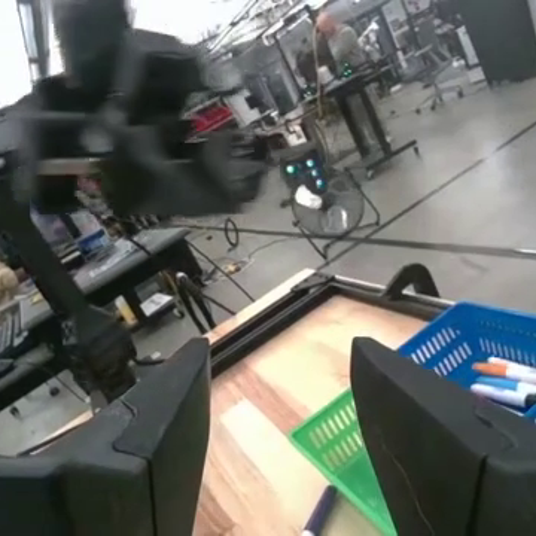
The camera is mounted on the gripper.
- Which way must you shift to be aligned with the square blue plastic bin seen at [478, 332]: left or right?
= right
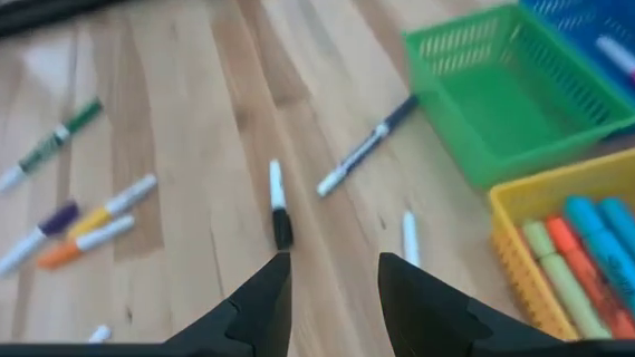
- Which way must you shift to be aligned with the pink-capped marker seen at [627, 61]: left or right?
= right
